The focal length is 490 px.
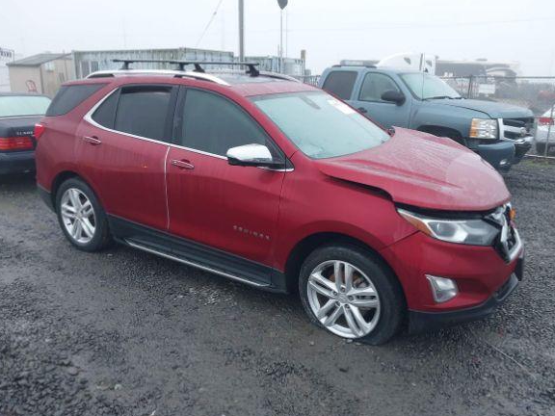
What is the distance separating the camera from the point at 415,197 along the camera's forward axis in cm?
295

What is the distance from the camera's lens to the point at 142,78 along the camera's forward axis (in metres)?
4.38

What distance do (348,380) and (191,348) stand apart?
3.52 feet

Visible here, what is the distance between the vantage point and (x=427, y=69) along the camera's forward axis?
64.3ft

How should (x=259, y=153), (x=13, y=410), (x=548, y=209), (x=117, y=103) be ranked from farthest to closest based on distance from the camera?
(x=548, y=209) > (x=117, y=103) > (x=259, y=153) > (x=13, y=410)

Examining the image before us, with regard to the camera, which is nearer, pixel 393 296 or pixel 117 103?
pixel 393 296

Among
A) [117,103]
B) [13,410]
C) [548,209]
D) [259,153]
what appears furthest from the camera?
[548,209]

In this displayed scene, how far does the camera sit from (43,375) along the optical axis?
3050 mm

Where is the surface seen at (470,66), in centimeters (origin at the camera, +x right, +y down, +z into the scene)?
(1680, -1227, 4286)

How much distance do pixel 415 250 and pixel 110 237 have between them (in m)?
3.11

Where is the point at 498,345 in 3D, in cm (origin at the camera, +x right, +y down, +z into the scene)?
(151, 94, 334)

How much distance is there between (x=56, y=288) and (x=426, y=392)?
3.10m

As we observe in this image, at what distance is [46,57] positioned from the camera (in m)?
26.2

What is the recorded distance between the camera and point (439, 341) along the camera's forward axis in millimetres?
3394

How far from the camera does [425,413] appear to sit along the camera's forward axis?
8.90 feet

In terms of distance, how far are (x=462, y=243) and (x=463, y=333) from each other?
0.90 metres

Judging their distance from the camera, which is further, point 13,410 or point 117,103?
point 117,103

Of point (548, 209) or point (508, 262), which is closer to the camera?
point (508, 262)

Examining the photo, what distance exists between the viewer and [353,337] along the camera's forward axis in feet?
11.0

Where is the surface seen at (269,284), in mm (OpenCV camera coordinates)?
(-60, 564, 3636)

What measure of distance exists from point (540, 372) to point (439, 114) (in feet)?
16.7

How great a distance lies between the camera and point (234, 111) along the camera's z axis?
3.76 metres

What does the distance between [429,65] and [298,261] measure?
736 inches
